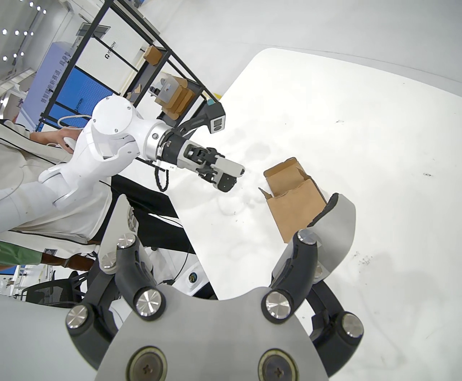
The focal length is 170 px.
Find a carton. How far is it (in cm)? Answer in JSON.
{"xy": [292, 208], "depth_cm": 28.3}
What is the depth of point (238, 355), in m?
0.047
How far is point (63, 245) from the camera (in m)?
0.643
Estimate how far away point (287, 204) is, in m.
0.290
